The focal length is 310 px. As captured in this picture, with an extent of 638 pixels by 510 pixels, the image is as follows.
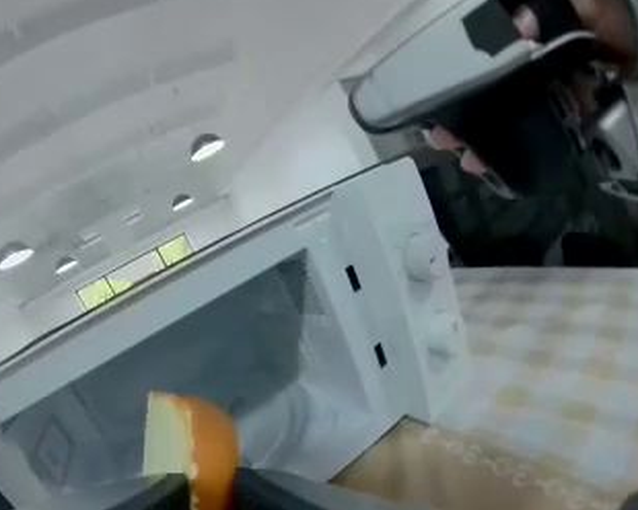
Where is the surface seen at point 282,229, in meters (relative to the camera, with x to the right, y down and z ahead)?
(-0.027, -0.020, 0.247)

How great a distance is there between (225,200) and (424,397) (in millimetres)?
8297

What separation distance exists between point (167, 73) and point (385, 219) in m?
4.92

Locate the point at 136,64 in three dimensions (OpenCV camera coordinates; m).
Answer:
(-2.106, -2.603, 3.337)

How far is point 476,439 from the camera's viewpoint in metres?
0.28

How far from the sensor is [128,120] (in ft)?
13.37

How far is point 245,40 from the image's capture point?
4.32m

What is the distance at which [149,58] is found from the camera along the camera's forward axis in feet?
11.14

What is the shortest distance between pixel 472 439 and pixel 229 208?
827.8 cm

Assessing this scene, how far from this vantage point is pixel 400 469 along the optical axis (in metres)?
0.27

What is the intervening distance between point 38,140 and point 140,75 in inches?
66.12

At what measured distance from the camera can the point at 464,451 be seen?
272 millimetres

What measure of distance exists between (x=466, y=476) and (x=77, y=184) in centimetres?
596.1

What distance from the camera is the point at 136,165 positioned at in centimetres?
513.2

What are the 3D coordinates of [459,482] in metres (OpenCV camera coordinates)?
(0.140, 0.189, 0.239)

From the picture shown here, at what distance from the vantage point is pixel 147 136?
4696 mm

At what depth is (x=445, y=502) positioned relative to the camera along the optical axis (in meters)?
0.22
